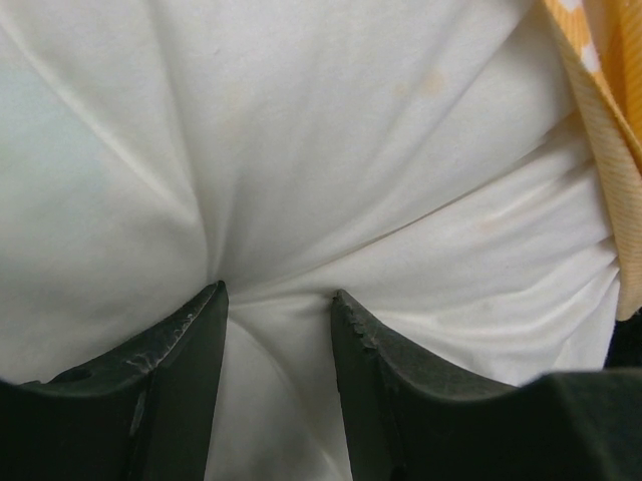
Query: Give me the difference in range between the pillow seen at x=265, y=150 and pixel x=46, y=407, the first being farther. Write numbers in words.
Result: Seventy-seven millimetres.
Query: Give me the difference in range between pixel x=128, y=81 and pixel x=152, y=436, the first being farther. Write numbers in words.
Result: Thirty-five millimetres.
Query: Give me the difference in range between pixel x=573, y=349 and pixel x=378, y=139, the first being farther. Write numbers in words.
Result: Fifty-one millimetres.
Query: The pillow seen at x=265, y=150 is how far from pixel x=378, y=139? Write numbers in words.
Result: Thirty-four millimetres.
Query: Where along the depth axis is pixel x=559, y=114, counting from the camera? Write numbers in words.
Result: One hundred forty-five millimetres.
